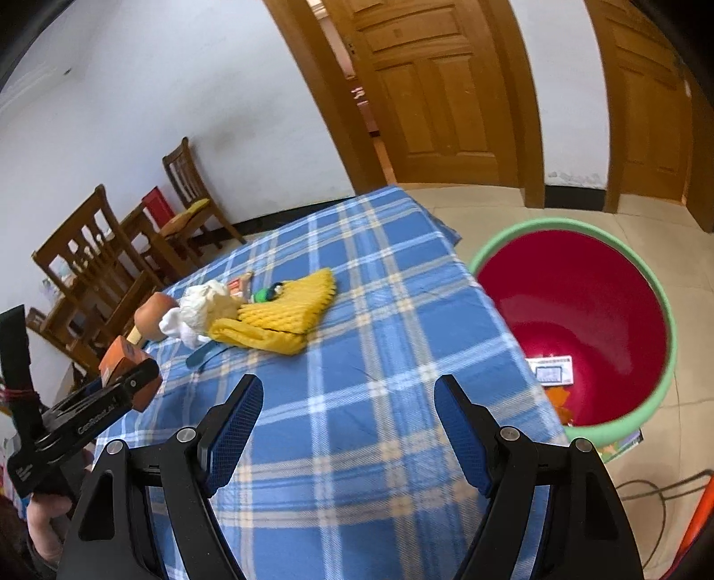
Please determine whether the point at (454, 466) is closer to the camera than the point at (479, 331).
yes
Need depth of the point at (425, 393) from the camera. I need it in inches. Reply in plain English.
6.8 in or so.
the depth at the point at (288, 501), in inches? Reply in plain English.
It's roughly 5.9 in from the lens.
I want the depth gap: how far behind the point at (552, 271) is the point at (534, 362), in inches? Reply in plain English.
Something like 3.6 in.
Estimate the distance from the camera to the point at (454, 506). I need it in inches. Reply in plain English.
Its depth is about 4.6 in.
